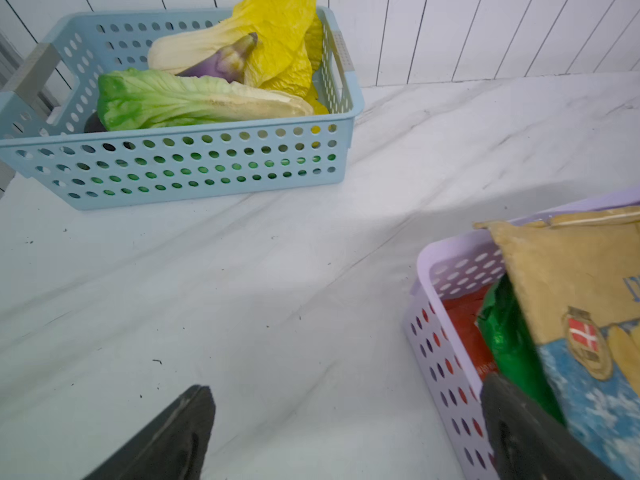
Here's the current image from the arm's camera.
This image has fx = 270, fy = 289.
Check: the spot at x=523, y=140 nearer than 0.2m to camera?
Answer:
no
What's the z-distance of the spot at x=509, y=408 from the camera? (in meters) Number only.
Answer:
0.073
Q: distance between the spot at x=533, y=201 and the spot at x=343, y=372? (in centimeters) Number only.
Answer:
26.3
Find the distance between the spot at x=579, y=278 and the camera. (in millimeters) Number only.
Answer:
147
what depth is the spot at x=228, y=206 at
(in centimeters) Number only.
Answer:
27.1
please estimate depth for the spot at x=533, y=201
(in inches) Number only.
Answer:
11.0
